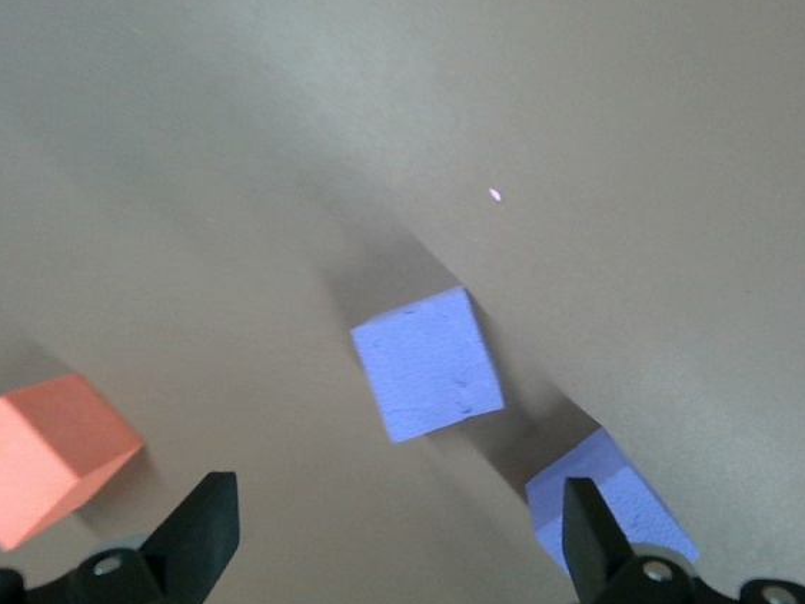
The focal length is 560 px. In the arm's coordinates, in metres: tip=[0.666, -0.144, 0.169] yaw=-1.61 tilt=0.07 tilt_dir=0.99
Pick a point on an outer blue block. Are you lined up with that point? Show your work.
Outer blue block: pixel (423, 354)
Where the gripper would land: (428, 410)
Error right in the image: about -0.002 m
Error up in the image: about 0.028 m
Image right, in the arm's axes = (cos(yaw), sin(yaw)) = (cos(-1.61), sin(-1.61)) = (-0.039, -0.999)
Image up, in the arm's axes = (-sin(yaw), cos(yaw)) = (0.999, -0.039)
Move = error right * image right + error up * image up = -0.002 * (-0.039, -0.999) + 0.028 * (0.999, -0.039) = (0.028, 0.001) m
Goal = tip + move = (0.666, -0.144) + (0.028, 0.001) = (0.694, -0.143) m
Length of the move = sqrt(0.028^2 + 0.001^2) = 0.028 m
Lined up (within 0.02 m)? 0.028 >= 0.02, so no
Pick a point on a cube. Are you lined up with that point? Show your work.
Cube: pixel (52, 440)
Where the gripper would land: (428, 410)
Error right in the image: about -0.205 m
Error up in the image: about -0.019 m
Image right, in the arm's axes = (cos(yaw), sin(yaw)) = (cos(-1.61), sin(-1.61)) = (-0.039, -0.999)
Image up, in the arm's axes = (-sin(yaw), cos(yaw)) = (0.999, -0.039)
Move = error right * image right + error up * image up = -0.205 * (-0.039, -0.999) + (-0.019) * (0.999, -0.039) = (-0.011, 0.206) m
Goal = tip + move = (0.666, -0.144) + (-0.011, 0.206) = (0.655, 0.062) m
Length of the move = sqrt((-0.011)^2 + 0.206^2) = 0.206 m
Lined up (within 0.02 m)? 0.206 >= 0.02, so no
